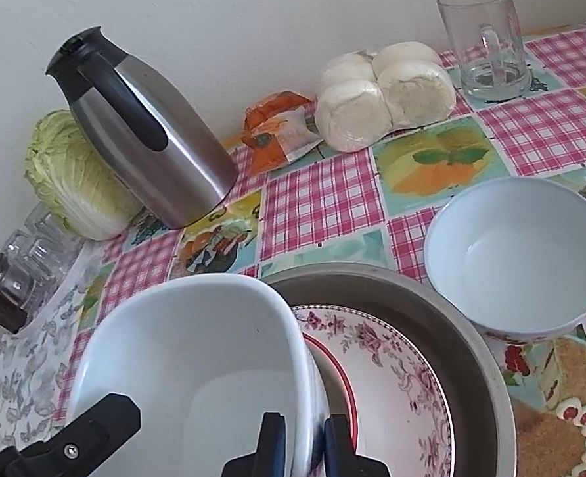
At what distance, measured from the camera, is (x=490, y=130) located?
35.2cm

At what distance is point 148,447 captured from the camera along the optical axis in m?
0.15

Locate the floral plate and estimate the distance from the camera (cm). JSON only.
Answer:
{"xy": [393, 381], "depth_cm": 20.2}

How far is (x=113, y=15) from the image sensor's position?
49.6 centimetres

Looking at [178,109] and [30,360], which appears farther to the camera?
[30,360]

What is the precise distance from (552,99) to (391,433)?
0.38 metres

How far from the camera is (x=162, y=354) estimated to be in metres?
0.16

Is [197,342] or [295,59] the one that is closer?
[197,342]

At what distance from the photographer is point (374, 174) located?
38.3 cm

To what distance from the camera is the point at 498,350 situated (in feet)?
0.72

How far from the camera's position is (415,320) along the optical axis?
20.0 centimetres

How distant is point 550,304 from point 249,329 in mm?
172

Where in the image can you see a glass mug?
(487,46)

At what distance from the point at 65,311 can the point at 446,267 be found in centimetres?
54.4

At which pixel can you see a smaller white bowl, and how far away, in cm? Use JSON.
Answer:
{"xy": [519, 254], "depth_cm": 22.8}

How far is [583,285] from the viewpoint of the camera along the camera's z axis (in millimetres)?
185

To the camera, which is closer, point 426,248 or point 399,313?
point 399,313

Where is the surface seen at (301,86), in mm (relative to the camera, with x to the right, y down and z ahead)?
(12, -237, 595)

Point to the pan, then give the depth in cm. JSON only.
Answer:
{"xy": [473, 353], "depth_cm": 17.1}

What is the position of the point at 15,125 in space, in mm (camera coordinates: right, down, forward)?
(-501, -234, 597)

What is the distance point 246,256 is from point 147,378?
24.2cm
